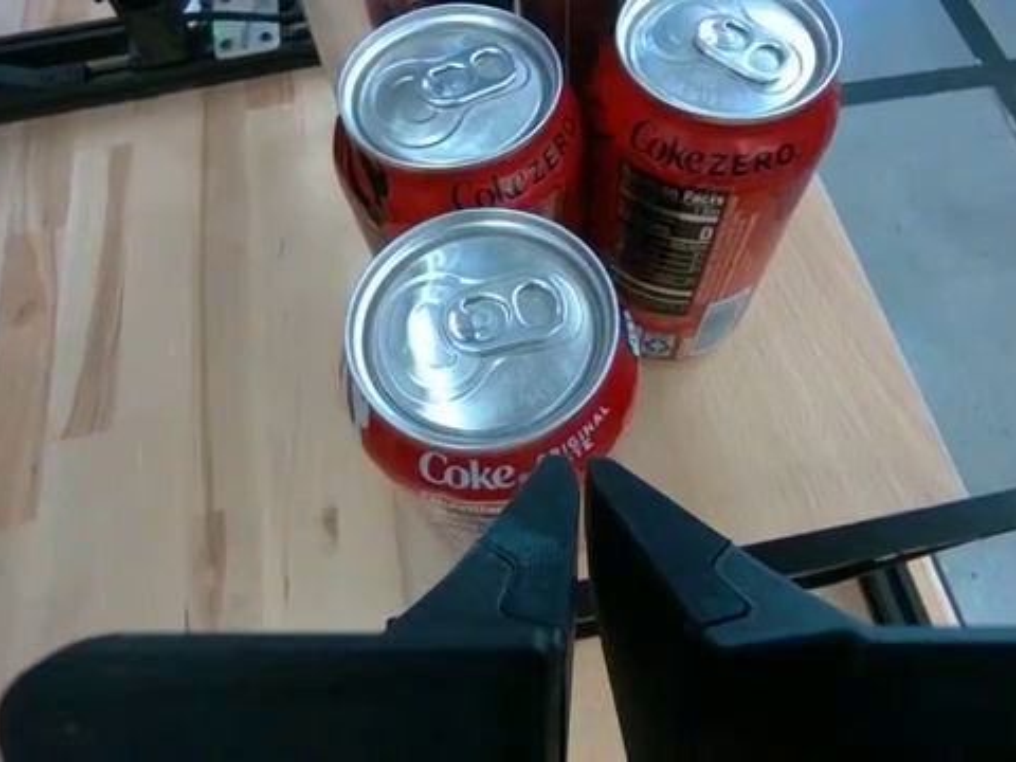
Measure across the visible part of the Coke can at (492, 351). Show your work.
Real size ≈ 5.9 cm
Edges: (360, 438), (606, 277)
Apparent size = √((606 - 360)² + (438 - 277)²) = 294 px
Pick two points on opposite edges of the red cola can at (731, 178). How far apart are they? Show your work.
Real size ≈ 5.6 cm
Edges: (591, 175), (809, 181)
Apparent size = √((809 - 591)² + (181 - 175)²) = 218 px
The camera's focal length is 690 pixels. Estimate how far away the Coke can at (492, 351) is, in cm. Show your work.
Depth = focal length × real size / apparent size = 690 × 5.9 / 294 = 13.8 cm
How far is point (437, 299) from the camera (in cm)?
14.1
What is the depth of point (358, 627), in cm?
36.7
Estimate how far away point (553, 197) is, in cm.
17.0
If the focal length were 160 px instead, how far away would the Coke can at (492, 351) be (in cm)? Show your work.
Depth = focal length × real size / apparent size = 160 × 5.9 / 294 = 3.2 cm
